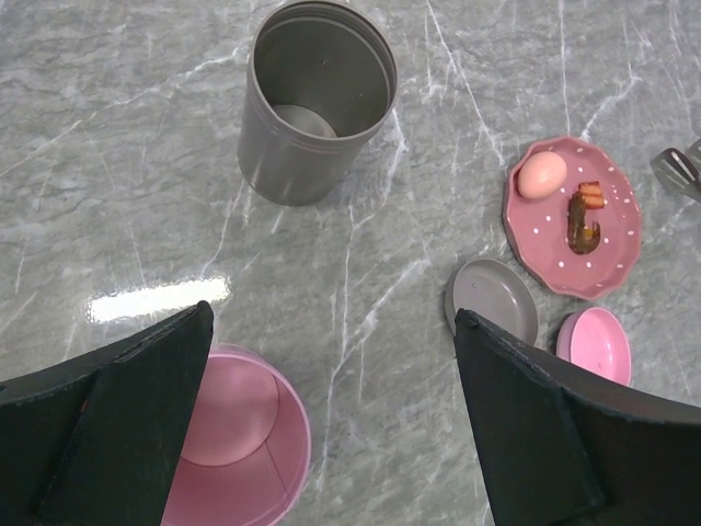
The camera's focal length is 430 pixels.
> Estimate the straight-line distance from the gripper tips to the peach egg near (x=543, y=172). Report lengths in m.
Around 0.406 m.
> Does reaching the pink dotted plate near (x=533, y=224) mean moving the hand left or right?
Right.
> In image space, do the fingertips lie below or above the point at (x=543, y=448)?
Above.
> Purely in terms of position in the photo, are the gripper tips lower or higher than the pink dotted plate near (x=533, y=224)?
Lower.
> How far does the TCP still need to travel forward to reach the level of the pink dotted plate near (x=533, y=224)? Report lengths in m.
Around 0.277 m.
